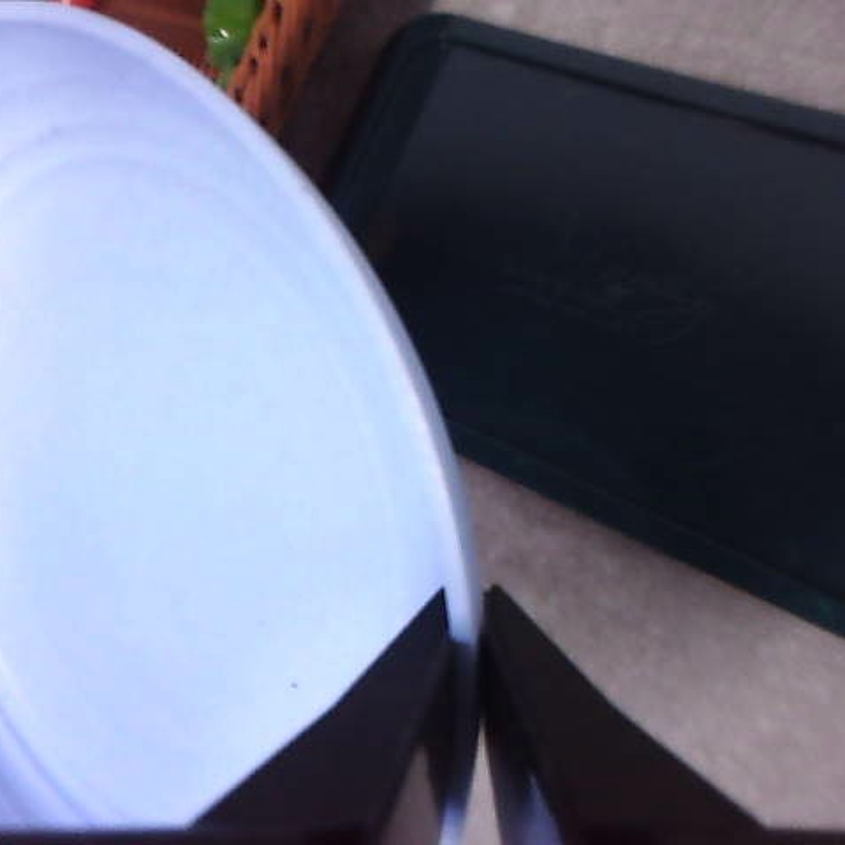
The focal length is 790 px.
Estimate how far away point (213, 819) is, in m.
0.066
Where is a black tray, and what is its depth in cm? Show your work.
Pixel: (712, 312)
Endpoints: (616, 525), (728, 88)
Apparent size = sqrt((728 - 616)^2 + (525 - 88)^2) = 451 px
Real size ≈ 16.3 cm
Depth = focal length * real size / apparent size = 790 * 16.3 / 451 = 28.6 cm
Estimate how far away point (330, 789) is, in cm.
7.0
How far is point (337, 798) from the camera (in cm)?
6.9
